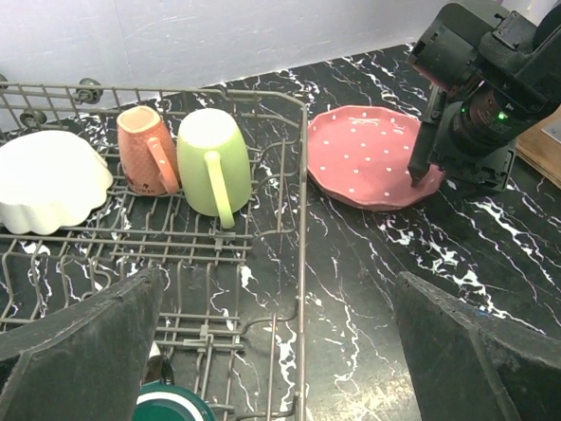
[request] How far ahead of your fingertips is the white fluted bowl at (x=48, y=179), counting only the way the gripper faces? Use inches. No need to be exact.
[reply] 10 inches
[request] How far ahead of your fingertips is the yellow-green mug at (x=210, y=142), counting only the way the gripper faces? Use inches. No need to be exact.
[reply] 10 inches
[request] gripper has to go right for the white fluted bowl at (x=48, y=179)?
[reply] Nope
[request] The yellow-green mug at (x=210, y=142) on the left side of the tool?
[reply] Yep
